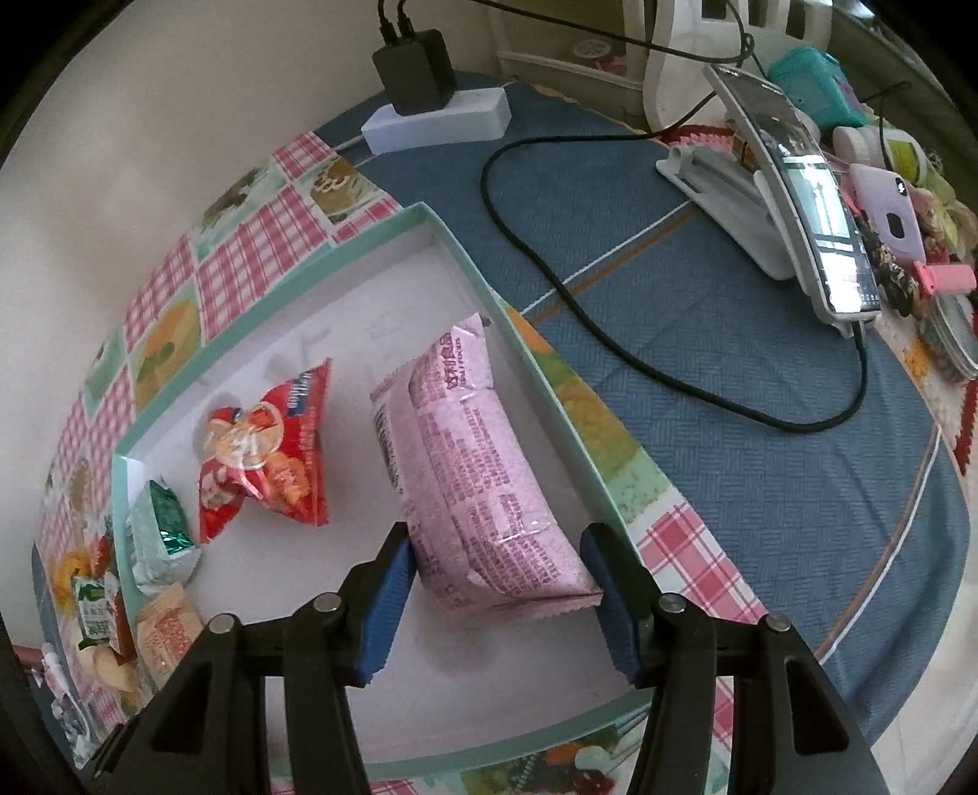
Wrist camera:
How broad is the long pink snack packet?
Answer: 4.2 cm.
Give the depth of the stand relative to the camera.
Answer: 15.5 cm.
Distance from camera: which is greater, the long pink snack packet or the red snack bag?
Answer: The red snack bag.
